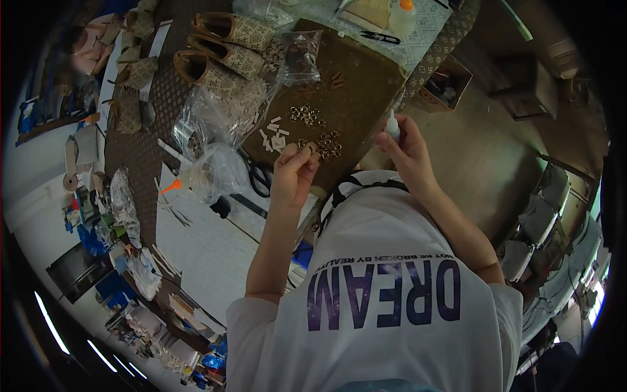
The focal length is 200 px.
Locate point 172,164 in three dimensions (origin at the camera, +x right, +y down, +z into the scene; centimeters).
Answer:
(-56.8, -16.0, 69.1)

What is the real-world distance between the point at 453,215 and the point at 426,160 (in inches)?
3.78

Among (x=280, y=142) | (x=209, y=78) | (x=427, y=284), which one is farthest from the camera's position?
(x=280, y=142)

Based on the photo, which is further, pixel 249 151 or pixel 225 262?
pixel 225 262

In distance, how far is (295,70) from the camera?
439mm

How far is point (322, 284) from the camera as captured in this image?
0.665 feet

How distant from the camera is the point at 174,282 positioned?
1060 millimetres

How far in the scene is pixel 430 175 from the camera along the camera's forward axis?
0.248 metres

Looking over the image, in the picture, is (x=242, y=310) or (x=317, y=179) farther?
(x=317, y=179)

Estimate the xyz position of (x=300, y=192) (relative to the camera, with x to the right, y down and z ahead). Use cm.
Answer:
(-1.4, -1.7, 34.7)

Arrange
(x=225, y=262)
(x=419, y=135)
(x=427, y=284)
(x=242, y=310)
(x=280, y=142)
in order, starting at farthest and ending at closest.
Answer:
1. (x=225, y=262)
2. (x=280, y=142)
3. (x=242, y=310)
4. (x=419, y=135)
5. (x=427, y=284)

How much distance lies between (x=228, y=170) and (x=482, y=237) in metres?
0.649

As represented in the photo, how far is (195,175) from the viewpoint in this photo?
0.564 m

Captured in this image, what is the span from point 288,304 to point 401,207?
218 millimetres

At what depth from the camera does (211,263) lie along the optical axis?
83.2 cm

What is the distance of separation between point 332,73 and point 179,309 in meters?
1.792

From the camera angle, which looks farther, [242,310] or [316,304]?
[242,310]

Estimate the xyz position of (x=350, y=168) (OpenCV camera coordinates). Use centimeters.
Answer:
(11.2, -9.1, 53.2)

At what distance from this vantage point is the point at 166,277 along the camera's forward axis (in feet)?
3.571

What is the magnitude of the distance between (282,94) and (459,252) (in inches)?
21.55

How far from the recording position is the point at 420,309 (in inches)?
6.46

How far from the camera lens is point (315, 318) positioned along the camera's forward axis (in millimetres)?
183

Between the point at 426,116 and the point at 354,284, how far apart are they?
1267 millimetres
